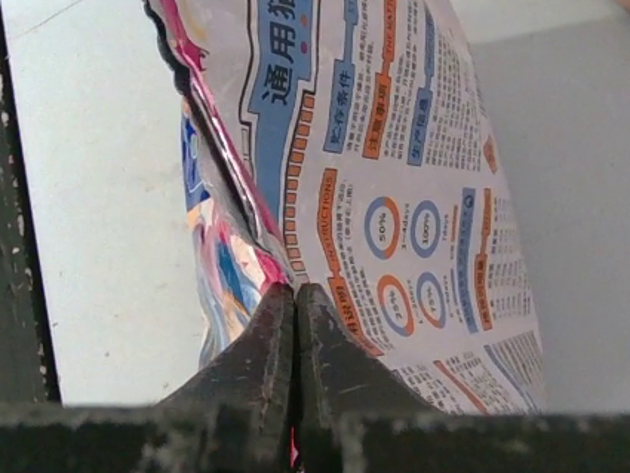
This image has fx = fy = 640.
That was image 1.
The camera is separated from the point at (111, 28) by 45.0 centimetres.
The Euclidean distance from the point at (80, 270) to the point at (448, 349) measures 27.2 centimetres.
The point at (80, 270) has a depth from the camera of 43.2 centimetres.
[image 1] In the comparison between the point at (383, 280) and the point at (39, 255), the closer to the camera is the point at (383, 280).
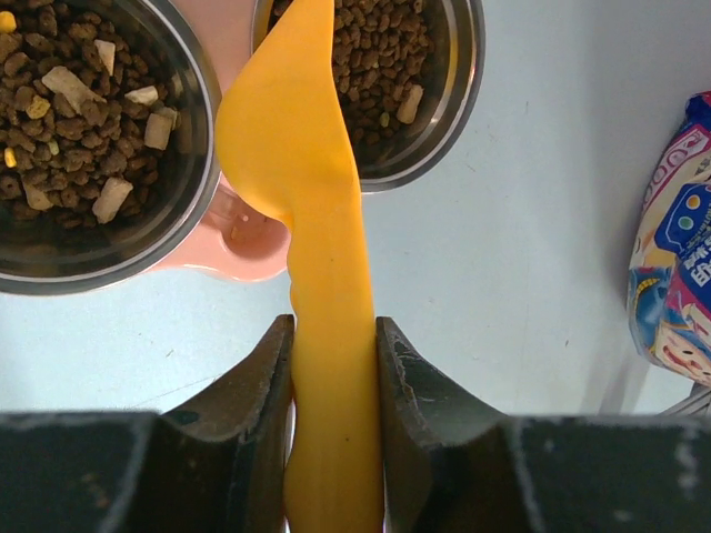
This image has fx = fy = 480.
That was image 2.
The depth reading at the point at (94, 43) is 19.3 centimetres.
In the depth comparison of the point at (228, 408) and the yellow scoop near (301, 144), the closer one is the point at (228, 408).
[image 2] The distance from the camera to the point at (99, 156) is 20.3 centimetres.
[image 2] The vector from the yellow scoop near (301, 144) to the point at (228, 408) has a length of 9.0 centimetres.
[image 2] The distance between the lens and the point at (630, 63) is 41.1 centimetres.
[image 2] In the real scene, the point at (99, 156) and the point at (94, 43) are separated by 4.5 centimetres, point to point.
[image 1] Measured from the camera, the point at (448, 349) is 26.8 centimetres away.
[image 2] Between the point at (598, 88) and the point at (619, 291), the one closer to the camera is the point at (598, 88).
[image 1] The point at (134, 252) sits 43.3 centimetres from the camera.
